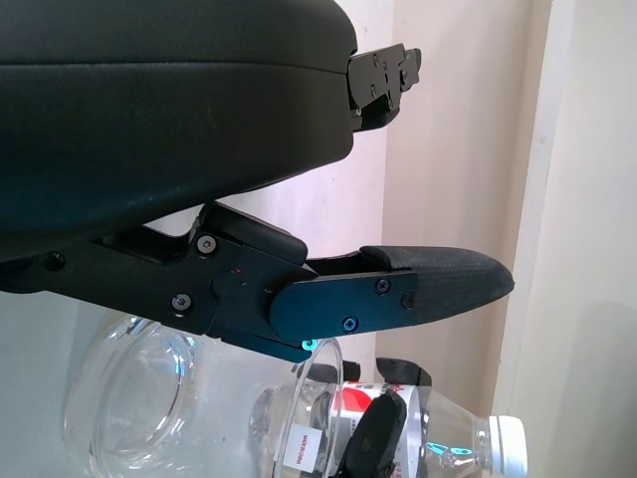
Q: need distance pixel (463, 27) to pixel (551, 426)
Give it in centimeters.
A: roughly 62.5cm
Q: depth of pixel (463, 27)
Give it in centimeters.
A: roughly 56.0cm
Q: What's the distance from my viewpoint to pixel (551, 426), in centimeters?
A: roughly 61.1cm
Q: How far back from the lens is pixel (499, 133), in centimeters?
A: roughly 57.0cm
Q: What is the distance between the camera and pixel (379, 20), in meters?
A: roughly 0.491m
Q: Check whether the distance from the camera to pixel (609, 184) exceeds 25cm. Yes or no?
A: yes
